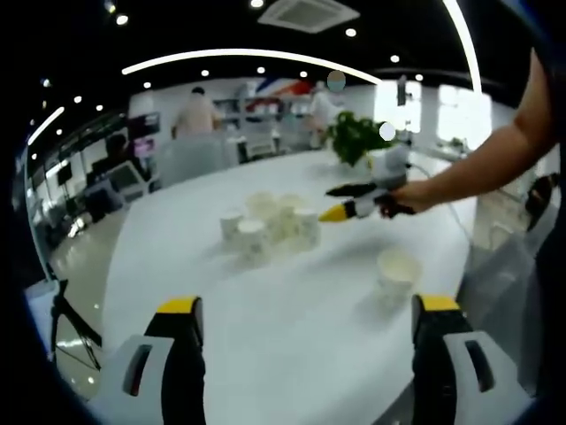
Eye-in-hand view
Prompt: Measured side to side, is the white paper cup at [254, 250] larger than 100mm?
Response: No

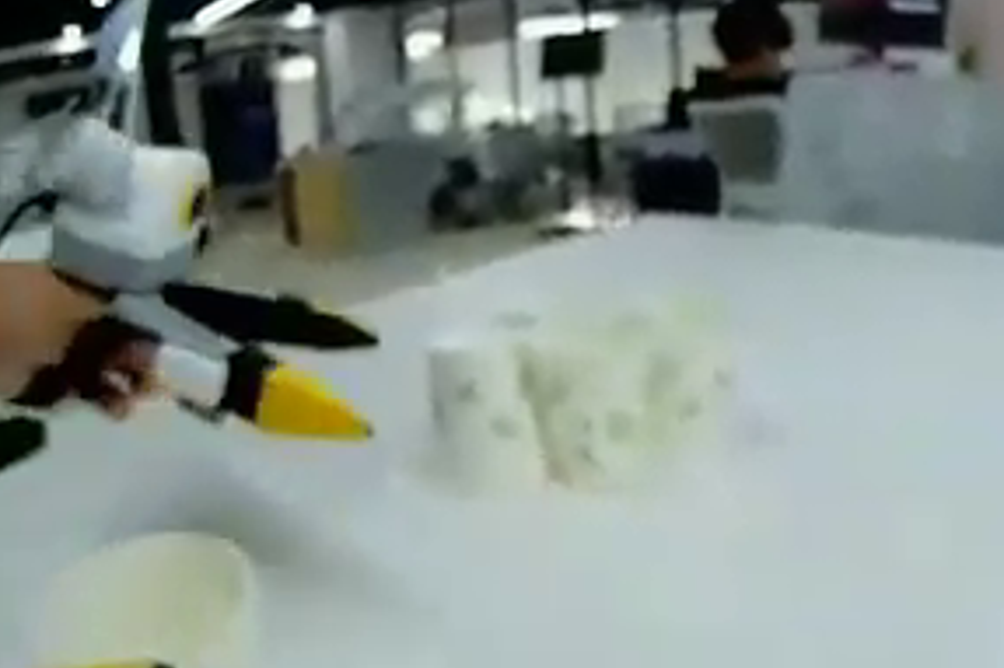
Prompt: Measured side to side, is the paper cup at [481, 414] larger than 80mm?
Response: No

